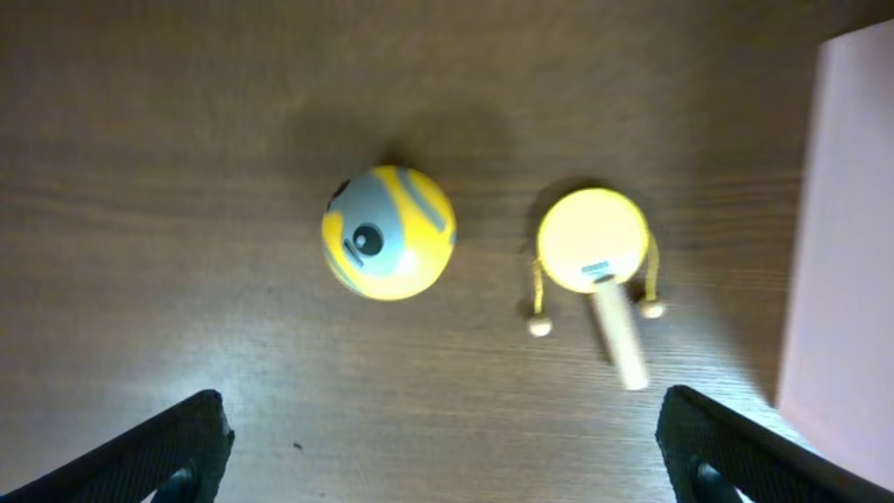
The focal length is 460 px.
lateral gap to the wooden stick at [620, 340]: 8.6 cm right.
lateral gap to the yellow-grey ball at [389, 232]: 2.3 cm left.
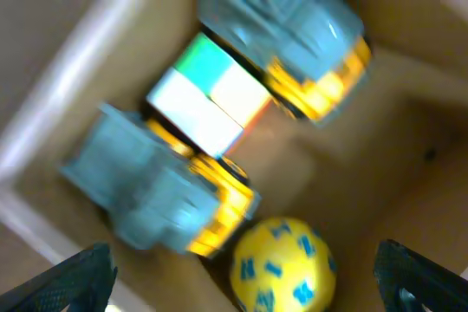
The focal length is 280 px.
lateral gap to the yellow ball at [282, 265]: 2.1 cm right.
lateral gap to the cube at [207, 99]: 2.2 cm left.
